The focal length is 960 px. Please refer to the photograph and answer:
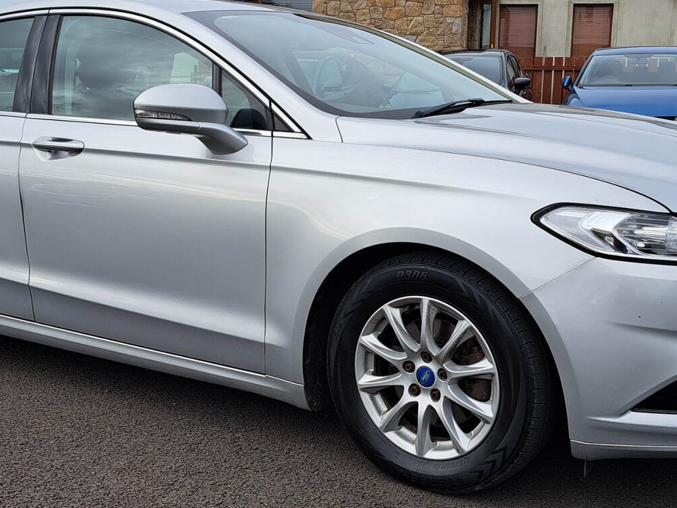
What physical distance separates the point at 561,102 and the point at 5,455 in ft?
54.3

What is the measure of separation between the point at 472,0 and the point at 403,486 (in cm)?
1951

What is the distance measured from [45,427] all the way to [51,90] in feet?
4.28

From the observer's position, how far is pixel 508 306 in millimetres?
2707

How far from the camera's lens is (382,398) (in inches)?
120

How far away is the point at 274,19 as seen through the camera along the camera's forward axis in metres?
3.83

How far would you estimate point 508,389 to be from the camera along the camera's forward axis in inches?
108

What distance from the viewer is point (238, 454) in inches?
131

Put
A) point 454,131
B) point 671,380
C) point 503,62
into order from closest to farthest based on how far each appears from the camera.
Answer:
point 671,380 → point 454,131 → point 503,62

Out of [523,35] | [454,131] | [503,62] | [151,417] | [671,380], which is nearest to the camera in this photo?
[671,380]

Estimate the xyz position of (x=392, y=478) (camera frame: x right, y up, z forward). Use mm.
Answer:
(172, -709, 3057)

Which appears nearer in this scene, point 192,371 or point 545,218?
point 545,218

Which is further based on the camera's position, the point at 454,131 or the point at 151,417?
the point at 151,417

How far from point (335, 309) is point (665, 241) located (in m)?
1.06

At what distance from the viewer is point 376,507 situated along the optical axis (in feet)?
9.56

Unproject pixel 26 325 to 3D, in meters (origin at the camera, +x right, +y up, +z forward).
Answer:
(-1.25, -0.29, 3.88)

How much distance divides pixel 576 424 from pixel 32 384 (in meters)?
2.39

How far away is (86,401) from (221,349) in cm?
85

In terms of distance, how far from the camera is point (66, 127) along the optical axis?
12.0 feet

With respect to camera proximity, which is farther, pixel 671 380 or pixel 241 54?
pixel 241 54

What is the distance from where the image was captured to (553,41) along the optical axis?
2248cm

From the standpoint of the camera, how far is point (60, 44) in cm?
383

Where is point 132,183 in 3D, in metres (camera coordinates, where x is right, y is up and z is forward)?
(-0.73, 0.25, 3.42)
